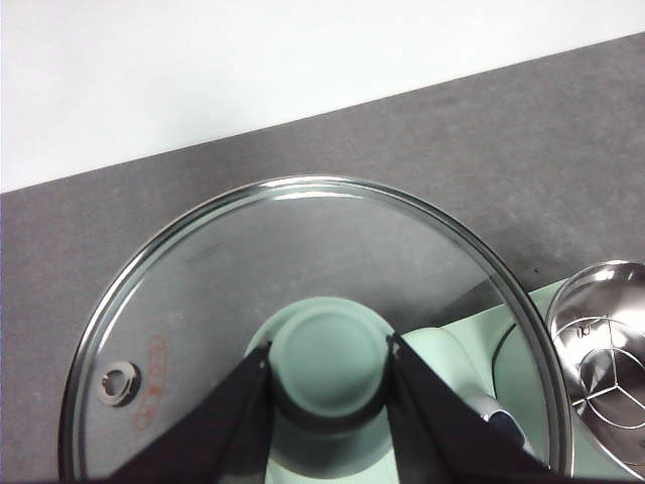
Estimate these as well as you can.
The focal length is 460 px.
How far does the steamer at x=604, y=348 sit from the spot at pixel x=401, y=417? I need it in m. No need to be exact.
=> 0.32 meters
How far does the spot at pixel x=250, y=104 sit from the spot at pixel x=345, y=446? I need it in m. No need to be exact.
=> 0.47 meters
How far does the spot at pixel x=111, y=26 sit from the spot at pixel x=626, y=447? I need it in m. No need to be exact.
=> 0.51 meters
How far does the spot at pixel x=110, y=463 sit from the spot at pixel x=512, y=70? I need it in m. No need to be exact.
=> 0.68 meters
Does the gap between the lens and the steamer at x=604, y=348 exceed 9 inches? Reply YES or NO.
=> YES
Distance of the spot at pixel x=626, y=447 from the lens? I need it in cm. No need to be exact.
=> 32 centimeters
